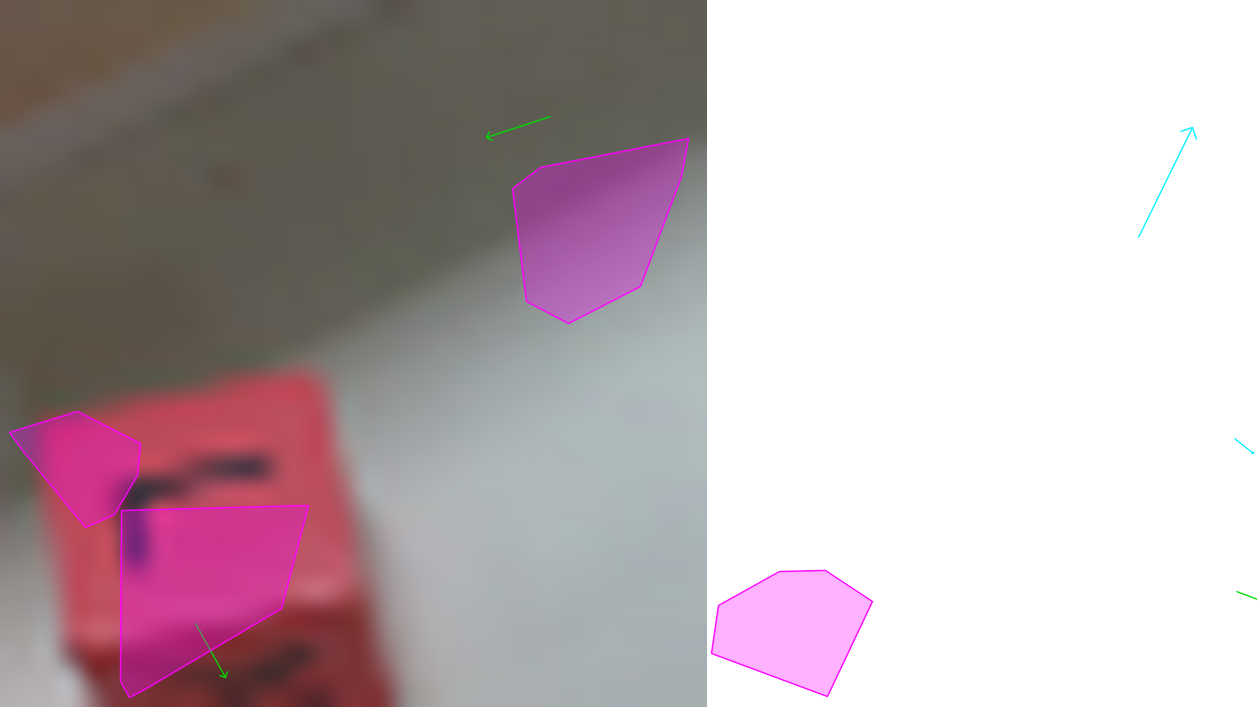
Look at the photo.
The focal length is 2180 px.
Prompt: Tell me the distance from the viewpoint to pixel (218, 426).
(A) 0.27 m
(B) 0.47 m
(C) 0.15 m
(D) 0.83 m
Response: A

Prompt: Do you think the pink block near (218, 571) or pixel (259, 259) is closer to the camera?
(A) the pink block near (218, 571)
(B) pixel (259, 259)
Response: A

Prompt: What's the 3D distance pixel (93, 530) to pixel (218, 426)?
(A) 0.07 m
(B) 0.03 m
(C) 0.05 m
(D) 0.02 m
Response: D

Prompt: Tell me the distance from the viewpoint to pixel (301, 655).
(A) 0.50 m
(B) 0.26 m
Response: B

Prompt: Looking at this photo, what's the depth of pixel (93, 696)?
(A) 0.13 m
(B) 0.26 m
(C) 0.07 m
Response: B

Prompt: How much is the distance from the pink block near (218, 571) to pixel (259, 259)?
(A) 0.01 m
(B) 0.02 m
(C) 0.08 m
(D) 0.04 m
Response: C

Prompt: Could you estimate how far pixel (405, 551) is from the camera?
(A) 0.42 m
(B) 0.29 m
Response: B

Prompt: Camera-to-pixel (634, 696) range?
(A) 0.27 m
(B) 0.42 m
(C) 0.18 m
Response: A

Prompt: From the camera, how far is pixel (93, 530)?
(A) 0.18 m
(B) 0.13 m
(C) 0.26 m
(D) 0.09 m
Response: C

